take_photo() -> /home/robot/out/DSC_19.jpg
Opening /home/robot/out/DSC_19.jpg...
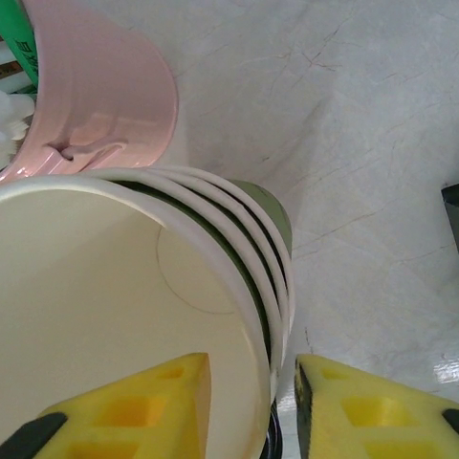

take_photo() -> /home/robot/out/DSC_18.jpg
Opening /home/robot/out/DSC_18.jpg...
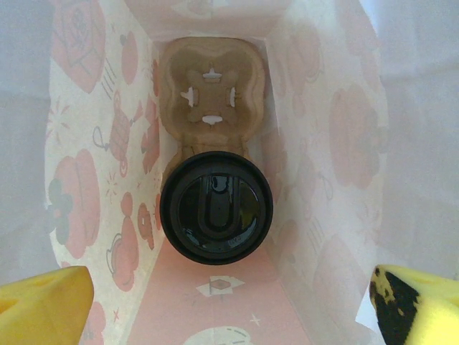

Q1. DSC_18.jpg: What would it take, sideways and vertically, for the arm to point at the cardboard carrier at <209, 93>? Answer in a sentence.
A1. Move 21 millimetres left and 12 millimetres up.

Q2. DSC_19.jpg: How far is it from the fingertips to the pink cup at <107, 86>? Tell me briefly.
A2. Looks like 135 millimetres.

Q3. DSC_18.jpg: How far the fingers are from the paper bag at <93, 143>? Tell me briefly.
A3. About 114 millimetres from the paper bag at <93, 143>.

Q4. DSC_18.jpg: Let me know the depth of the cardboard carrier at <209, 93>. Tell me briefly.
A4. Around 322 millimetres.

